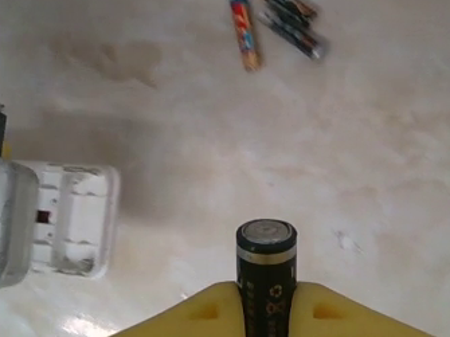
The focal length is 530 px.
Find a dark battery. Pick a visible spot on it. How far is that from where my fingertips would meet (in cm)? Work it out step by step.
Where the fingertips would meet: pixel (263, 313), depth ≈ 9.3 cm
Dark battery: pixel (300, 38), depth ≈ 28.2 cm
Forward = object depth − fingertip depth = 28.2 − 9.3 = 18.9 cm
Right of the fingertips ≈ 2.1 cm
Down from the fingertips ≈ -7.6 cm
Straight-line distance = √(forward² + right² + down²) = √(18.9² + 2.1² + (-7.6)²) = 20.5 cm
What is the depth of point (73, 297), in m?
0.300
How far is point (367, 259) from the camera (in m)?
0.268
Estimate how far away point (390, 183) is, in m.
0.270
